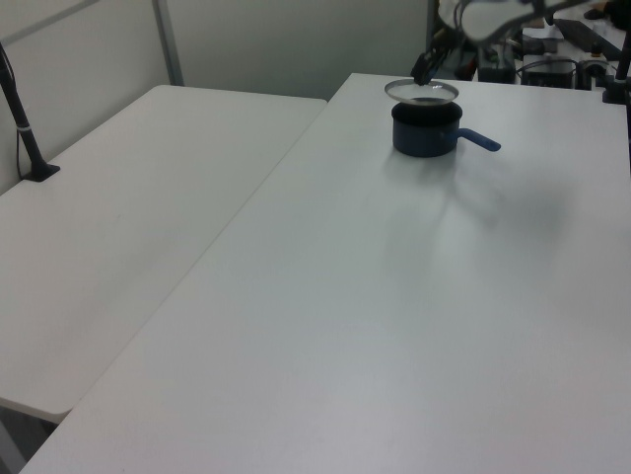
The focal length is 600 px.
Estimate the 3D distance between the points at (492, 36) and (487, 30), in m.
0.016
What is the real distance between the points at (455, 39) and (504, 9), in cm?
21.9
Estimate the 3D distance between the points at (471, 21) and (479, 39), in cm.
3.8
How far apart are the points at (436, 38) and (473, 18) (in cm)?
19.9
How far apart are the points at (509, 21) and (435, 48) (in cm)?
25.4
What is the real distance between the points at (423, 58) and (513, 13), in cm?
27.2
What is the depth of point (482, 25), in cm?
106.9
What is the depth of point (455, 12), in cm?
119.6
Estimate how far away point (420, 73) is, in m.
1.321
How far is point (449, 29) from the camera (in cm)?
123.7
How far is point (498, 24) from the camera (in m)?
1.056
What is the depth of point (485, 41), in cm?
109.6
